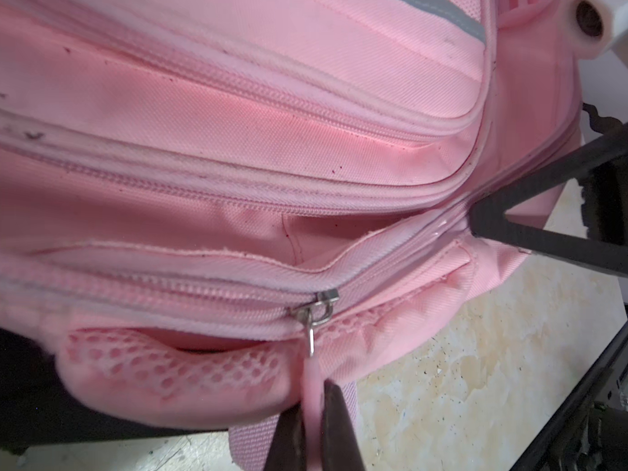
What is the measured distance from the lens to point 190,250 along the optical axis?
0.077 m

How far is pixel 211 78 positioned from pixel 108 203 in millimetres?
41

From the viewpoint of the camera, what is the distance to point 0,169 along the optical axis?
6.8cm

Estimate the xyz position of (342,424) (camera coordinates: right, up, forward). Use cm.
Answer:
(0.7, -4.5, 7.6)

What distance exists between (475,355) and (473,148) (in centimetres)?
17.7

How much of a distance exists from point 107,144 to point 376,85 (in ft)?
0.281

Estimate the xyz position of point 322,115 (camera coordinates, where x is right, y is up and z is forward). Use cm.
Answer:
(0.3, 3.7, 9.9)

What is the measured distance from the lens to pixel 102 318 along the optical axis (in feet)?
0.231

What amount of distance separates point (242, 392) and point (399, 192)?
8.2 cm

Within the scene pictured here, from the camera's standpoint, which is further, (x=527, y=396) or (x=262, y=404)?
(x=527, y=396)

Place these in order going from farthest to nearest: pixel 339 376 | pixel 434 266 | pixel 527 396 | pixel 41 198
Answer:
pixel 527 396
pixel 434 266
pixel 339 376
pixel 41 198

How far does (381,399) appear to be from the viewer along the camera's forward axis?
0.625 ft

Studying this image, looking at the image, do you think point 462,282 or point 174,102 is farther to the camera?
point 462,282

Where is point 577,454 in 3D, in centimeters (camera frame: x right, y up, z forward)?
(25.4, -19.8, 29.7)

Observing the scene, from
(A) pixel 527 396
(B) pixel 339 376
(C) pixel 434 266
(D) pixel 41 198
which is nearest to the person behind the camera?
(D) pixel 41 198

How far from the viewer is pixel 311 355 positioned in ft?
0.286

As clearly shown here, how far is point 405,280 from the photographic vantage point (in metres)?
0.112

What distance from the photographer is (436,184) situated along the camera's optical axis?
12.8cm

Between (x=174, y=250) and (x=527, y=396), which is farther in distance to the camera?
(x=527, y=396)

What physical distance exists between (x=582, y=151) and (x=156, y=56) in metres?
0.160

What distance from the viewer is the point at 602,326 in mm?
420

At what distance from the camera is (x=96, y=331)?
2.79 inches

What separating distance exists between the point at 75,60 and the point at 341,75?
73mm
